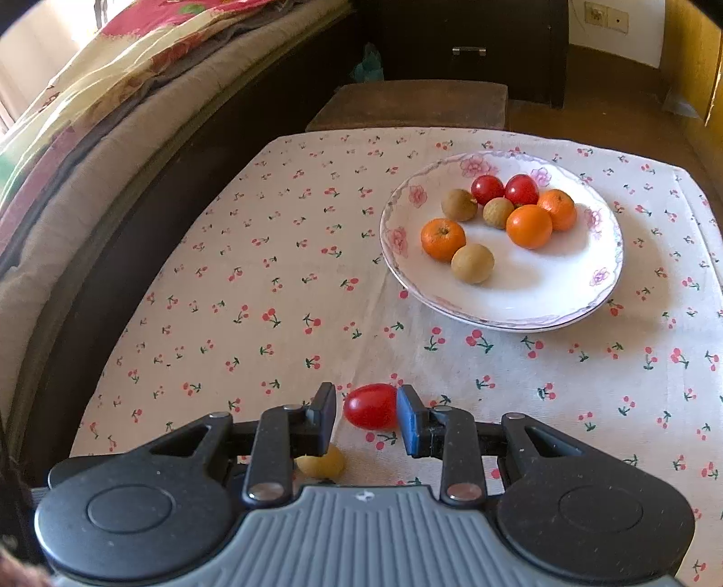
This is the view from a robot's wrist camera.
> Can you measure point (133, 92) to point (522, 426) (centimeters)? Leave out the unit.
51.0
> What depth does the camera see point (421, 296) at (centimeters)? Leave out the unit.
20.6
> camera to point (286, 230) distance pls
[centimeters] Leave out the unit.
31.8
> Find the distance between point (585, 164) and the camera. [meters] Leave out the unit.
0.274
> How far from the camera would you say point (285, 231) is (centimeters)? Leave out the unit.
31.8
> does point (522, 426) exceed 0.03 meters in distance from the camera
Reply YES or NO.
YES
